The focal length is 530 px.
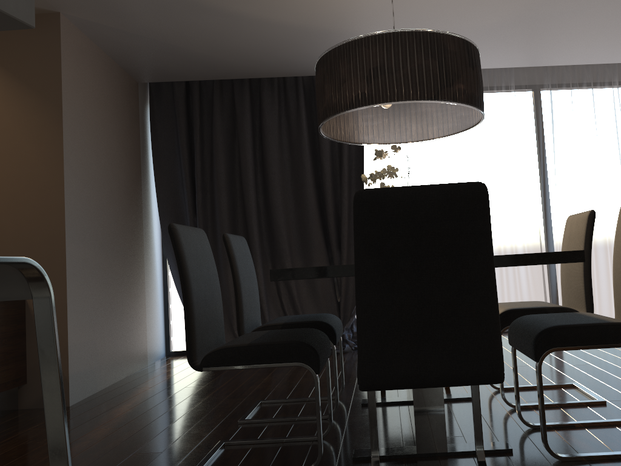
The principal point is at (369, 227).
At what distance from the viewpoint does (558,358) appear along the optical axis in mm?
3839

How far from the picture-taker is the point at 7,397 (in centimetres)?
317

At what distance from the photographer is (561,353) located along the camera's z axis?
4.01 meters

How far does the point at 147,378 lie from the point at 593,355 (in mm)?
3305

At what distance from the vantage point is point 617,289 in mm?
2305

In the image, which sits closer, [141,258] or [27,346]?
[27,346]

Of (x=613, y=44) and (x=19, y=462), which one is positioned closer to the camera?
(x=19, y=462)

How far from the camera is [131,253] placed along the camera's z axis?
14.4 feet

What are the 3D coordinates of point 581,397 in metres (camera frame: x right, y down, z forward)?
(1.10, 0.88, 2.77)

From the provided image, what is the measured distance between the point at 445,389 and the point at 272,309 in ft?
7.29

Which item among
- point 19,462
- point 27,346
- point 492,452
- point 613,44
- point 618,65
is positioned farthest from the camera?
point 618,65

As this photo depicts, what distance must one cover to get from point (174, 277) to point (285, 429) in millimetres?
2904

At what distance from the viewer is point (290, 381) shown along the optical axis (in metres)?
3.59

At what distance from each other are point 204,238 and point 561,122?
4.33 m

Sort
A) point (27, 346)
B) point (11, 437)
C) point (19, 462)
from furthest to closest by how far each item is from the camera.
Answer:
point (27, 346)
point (11, 437)
point (19, 462)

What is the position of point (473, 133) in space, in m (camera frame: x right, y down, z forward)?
(1.06, -0.96, 5.41)

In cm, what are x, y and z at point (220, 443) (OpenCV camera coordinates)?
(-65, 95, 234)

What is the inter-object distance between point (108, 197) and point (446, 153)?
3057 mm

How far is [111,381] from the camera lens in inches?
152

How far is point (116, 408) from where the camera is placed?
10.4ft

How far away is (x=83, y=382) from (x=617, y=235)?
10.8ft

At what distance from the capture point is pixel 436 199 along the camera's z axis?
1.45m

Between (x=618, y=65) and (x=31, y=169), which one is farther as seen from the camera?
(x=618, y=65)
